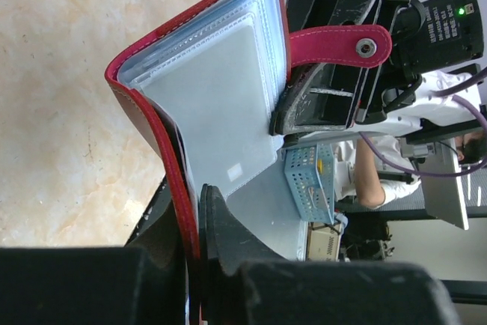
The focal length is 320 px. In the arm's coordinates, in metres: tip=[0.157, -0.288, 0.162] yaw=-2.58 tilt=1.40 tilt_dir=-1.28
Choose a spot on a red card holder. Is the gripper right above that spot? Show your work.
Red card holder: at (325, 44)
Where the gripper would land: (13, 220)
Offset right in the picture ≈ 0.017 m
Offset up in the picture ≈ 0.070 m
Picture right, in the arm's axes = (cos(yaw), sin(yaw)) = (cos(-2.58), sin(-2.58)) = (-0.846, -0.533)
Picture up, in the arm's axes = (-sin(yaw), cos(yaw)) = (0.533, -0.846)
Move = offset right × picture right + offset up × picture up = 0.017 × (-0.846, -0.533) + 0.070 × (0.533, -0.846) = (0.023, -0.068) m
New position = tip + move = (0.157, -0.288) + (0.023, -0.068) = (0.180, -0.356) m
Distance to move = √(0.023² + (-0.068)²) = 0.072 m
Lined up (within 0.02 m)? 0.072 ≥ 0.02, so no
